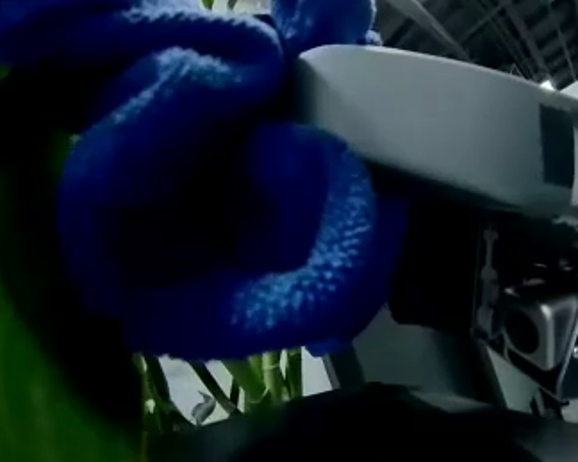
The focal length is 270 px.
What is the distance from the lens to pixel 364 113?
0.205 feet

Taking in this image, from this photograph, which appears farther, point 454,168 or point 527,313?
point 527,313

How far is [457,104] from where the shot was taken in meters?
0.056

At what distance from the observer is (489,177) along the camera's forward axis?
5.6cm

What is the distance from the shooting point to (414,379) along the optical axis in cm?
85.8

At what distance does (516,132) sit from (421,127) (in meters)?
0.027

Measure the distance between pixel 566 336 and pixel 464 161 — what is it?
98 mm

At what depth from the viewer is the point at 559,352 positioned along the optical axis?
0.230ft

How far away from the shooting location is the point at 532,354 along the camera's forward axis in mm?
79

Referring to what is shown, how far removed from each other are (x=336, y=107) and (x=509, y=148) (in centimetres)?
4.7

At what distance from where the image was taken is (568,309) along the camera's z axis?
7.0 cm

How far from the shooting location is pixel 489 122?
0.054 meters

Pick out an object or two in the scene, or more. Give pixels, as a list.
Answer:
- cloth [202,232]
- leaf [6,411]

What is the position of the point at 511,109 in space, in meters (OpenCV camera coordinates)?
(0.055, -0.035, 0.052)

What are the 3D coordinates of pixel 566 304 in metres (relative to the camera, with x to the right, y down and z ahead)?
(0.114, 0.030, 0.071)

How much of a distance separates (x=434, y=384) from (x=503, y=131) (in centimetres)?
118.7

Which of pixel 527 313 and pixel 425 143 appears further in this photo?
pixel 527 313
